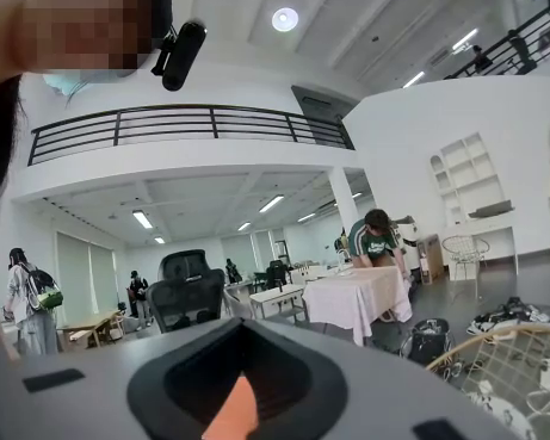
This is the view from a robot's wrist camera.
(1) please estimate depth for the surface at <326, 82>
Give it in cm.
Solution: 435.5 cm
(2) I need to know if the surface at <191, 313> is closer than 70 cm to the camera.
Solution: No
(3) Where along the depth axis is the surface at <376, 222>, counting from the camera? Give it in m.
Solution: 1.611 m
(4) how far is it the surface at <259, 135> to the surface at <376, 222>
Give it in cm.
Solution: 235.4 cm
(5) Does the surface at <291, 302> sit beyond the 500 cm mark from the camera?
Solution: No
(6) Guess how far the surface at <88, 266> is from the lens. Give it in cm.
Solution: 304.0 cm
